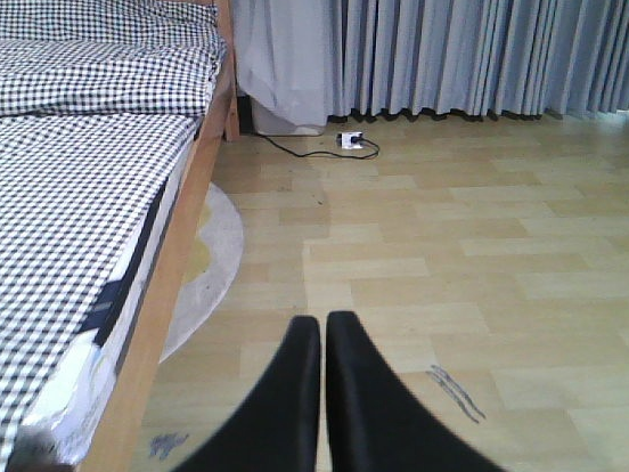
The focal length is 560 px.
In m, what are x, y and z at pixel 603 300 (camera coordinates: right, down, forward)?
(0.820, 0.182, 1.619)

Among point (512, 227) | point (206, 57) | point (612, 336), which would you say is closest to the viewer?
point (612, 336)

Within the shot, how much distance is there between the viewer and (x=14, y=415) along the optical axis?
67.4cm

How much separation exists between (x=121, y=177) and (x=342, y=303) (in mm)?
714

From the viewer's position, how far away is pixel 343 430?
0.299 ft

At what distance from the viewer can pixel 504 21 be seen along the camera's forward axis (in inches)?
101.04

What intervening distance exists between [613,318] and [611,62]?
5.440 feet

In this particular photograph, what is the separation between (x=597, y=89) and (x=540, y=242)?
130.7cm

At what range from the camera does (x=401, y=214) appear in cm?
202.9

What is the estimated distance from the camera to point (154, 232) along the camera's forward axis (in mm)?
1089

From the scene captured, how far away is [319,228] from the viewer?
195.1 cm

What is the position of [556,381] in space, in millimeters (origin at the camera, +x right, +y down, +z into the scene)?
(575, 344, 1362)

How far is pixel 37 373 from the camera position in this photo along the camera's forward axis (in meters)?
0.724

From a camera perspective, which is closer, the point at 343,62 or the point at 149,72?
the point at 149,72

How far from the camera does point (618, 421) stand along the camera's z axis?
126.5 centimetres

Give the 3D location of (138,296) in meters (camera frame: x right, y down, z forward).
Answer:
(-0.293, 0.102, 0.956)

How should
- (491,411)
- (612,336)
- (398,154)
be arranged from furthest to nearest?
(398,154) → (612,336) → (491,411)

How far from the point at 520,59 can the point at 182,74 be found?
1.779 metres

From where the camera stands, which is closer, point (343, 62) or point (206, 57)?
point (206, 57)

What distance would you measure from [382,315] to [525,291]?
44.0 cm

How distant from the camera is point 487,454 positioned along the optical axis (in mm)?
1193

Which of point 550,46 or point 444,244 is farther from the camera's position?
point 550,46

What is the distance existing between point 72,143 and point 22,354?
710 mm
